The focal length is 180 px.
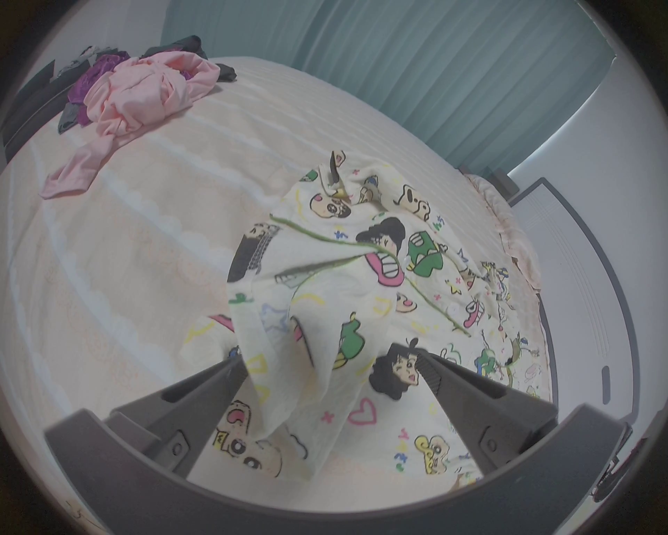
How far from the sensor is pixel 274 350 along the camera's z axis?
91 mm

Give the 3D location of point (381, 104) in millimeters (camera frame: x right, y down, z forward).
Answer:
(330, -1103, 939)

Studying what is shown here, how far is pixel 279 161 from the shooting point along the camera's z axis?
0.20 meters

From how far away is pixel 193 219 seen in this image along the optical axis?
4.64 inches

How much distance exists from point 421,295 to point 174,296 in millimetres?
218

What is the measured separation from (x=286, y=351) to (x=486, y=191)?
1.19 m

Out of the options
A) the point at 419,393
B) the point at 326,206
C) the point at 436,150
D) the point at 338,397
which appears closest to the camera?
the point at 338,397

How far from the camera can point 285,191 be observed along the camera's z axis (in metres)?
0.17

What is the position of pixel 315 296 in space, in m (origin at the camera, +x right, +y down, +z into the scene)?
(-0.011, 0.019, 0.114)

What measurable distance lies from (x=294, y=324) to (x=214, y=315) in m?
0.05

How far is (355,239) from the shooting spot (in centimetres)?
14.7

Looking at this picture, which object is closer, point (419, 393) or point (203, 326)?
point (203, 326)

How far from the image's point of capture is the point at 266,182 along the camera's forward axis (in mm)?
169

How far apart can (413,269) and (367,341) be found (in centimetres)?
9.9

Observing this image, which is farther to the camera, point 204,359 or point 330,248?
point 330,248

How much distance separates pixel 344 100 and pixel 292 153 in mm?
631

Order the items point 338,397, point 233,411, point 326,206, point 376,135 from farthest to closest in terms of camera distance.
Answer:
point 376,135 → point 326,206 → point 338,397 → point 233,411

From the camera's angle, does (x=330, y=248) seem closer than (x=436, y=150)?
Yes

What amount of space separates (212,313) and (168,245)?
62 mm

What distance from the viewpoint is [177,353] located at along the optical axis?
0.08 meters

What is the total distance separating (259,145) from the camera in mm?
195

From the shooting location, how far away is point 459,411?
5.2 cm

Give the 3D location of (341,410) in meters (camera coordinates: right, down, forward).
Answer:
(0.006, 0.095, 0.100)
